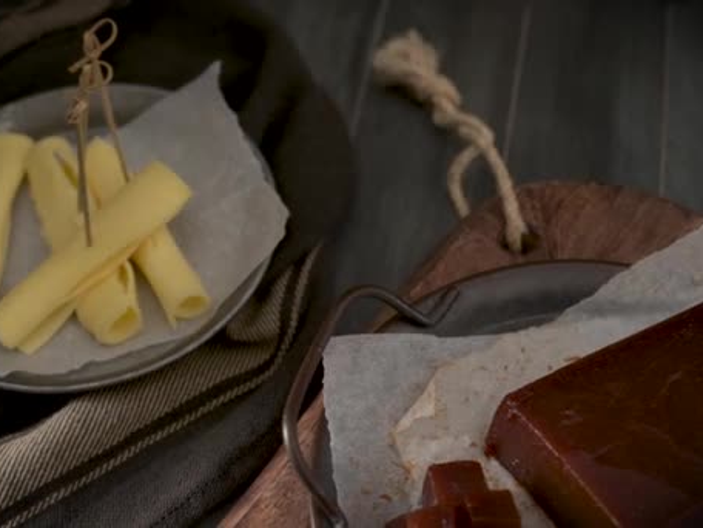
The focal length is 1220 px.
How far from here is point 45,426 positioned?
0.66 m

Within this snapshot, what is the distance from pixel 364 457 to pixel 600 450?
0.10 metres

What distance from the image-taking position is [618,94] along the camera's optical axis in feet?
3.22

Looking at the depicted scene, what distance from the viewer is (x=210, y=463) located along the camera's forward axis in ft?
2.18

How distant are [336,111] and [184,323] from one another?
206 millimetres

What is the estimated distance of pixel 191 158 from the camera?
2.55 feet

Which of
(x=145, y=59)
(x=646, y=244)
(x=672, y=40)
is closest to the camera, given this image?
(x=646, y=244)

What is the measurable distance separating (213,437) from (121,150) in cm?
19

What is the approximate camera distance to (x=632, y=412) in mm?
514

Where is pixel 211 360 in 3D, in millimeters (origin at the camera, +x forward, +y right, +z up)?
(701, -80, -55)

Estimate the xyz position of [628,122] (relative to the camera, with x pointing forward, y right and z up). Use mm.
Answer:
(963, 216, 110)

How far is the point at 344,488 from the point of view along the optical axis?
533 mm

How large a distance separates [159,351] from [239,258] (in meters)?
0.08

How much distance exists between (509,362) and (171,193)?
0.24 meters

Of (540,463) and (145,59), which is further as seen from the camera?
(145,59)

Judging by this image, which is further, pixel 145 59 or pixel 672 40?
pixel 672 40

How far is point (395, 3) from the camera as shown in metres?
1.04

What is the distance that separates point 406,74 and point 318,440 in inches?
17.7

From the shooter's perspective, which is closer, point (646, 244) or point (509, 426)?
point (509, 426)

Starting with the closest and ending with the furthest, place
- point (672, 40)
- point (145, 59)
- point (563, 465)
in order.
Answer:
point (563, 465)
point (145, 59)
point (672, 40)

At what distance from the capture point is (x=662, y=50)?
3.34 feet

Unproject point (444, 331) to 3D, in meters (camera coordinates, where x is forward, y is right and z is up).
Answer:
(0.58, 0.04, -0.03)

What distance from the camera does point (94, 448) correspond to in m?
0.66
